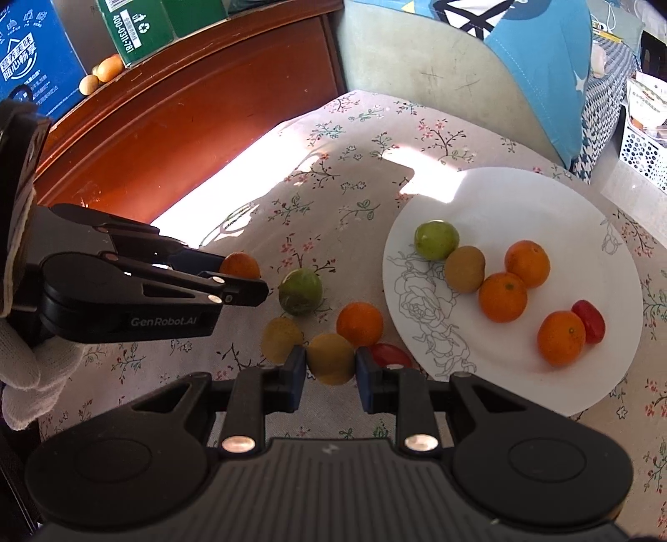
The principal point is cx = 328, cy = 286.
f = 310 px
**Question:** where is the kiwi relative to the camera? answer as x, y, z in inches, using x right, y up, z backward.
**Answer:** (3.3, 0.3, -7.0)

